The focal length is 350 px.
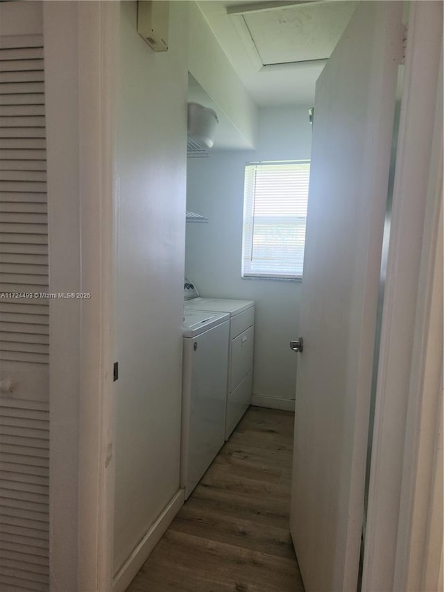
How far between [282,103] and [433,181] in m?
2.59

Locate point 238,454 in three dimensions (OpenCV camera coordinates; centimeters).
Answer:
(11, 107, 238)

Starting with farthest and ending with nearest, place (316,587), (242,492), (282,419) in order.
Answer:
(282,419)
(242,492)
(316,587)

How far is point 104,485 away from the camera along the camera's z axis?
0.93m

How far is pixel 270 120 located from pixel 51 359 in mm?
2792

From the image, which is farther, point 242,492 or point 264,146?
point 264,146

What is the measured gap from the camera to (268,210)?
308cm

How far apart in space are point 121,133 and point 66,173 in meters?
0.36

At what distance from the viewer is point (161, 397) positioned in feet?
5.19

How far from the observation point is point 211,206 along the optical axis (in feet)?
10.4

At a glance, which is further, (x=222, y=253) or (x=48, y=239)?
(x=222, y=253)

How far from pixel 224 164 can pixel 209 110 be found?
120cm

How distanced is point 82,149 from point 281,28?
164cm

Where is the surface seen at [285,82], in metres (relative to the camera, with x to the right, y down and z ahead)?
(0.45, -1.52, 2.53)

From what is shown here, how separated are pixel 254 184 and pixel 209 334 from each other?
64.4 inches

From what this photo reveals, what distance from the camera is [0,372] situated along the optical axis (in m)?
0.97

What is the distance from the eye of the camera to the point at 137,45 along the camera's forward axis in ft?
3.93

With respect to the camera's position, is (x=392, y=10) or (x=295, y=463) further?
(x=295, y=463)

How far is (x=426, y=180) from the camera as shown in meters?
0.72

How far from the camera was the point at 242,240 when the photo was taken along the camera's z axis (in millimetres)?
3135

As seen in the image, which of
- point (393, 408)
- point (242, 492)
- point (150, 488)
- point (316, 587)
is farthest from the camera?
point (242, 492)

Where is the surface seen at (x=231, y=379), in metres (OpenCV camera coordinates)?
(0.07, 0.59, 2.52)

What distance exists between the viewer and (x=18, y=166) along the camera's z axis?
0.92m
